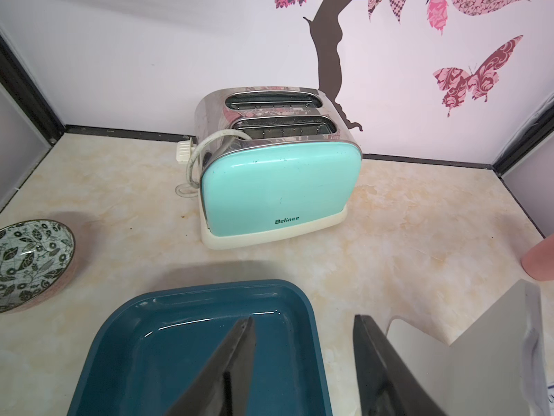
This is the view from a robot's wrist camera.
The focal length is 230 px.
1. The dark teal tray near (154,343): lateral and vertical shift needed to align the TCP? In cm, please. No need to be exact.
left by 20 and down by 21
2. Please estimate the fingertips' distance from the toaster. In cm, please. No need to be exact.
24
